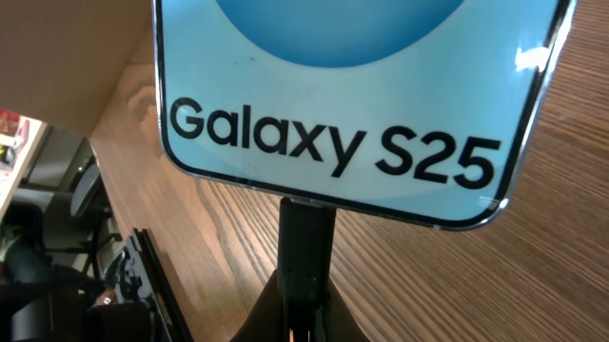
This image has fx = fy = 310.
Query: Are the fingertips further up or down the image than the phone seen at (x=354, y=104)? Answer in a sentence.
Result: The fingertips are further down in the image.
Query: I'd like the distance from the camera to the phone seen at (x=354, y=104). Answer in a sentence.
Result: The phone seen at (x=354, y=104) sits 5.4 centimeters from the camera.
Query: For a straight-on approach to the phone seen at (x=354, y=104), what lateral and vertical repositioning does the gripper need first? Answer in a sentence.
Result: In the wrist camera view, aligning the jaws with the phone seen at (x=354, y=104) takes a move of 1.0 centimeters right and 5.9 centimeters up.
